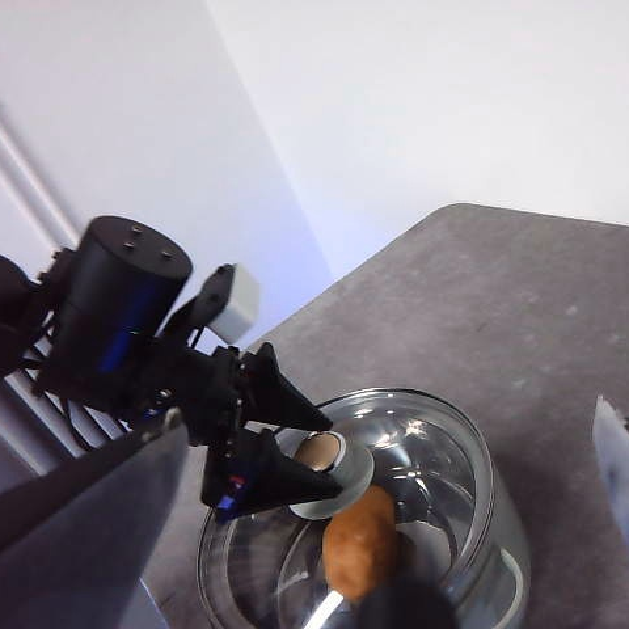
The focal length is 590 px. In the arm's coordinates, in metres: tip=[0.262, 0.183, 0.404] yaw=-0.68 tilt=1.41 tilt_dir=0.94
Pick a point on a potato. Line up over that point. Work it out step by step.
Potato: pixel (362, 548)
Going straight down, the gripper lands: below the image
Gap right in the image ≈ -0.099 m
Gap up in the image ≈ 0.199 m
Image right, in the arm's axes = (cos(yaw), sin(yaw)) = (cos(-0.68), sin(-0.68)) = (0.778, -0.629)
Image up, in the arm's axes = (-sin(yaw), cos(yaw)) = (0.629, 0.778)
Move = gap right · image right + gap up · image up = -0.099 · (0.778, -0.629) + 0.199 · (0.629, 0.778) = (0.048, 0.217) m
Target = tip + move = (0.262, 0.183) + (0.048, 0.217) = (0.310, 0.400) m
Length of the move = √(0.048² + 0.217²) = 0.222 m
Lined up before moving (within 0.02 m)? 0.222 ≥ 0.02, so no
